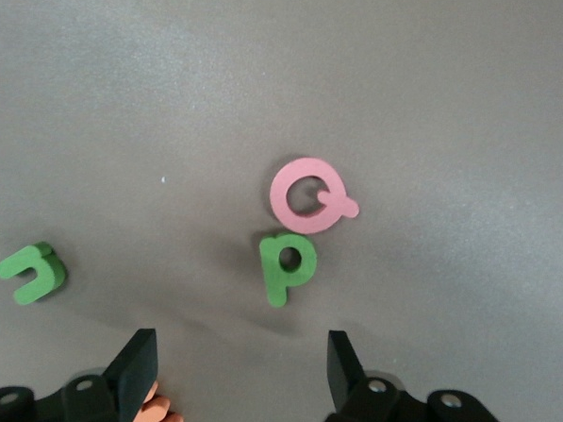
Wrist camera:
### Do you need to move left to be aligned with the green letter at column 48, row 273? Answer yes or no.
yes

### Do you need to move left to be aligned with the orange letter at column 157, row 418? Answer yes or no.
yes

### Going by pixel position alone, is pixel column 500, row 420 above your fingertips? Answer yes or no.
no

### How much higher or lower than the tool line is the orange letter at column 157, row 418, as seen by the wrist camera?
3.8 cm down

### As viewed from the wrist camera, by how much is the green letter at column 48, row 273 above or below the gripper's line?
3.6 cm up

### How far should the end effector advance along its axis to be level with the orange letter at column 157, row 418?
1.2 cm

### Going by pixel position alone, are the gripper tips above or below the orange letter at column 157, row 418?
above

